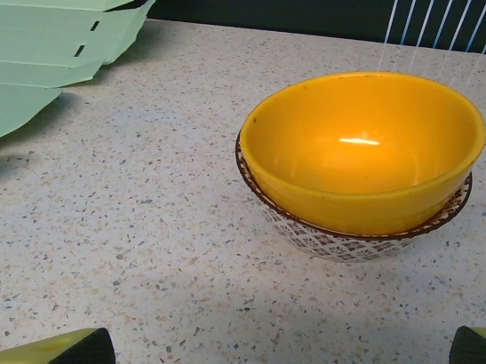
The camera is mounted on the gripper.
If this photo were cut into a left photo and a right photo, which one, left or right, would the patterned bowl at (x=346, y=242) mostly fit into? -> right
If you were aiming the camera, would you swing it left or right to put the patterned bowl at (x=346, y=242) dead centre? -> right
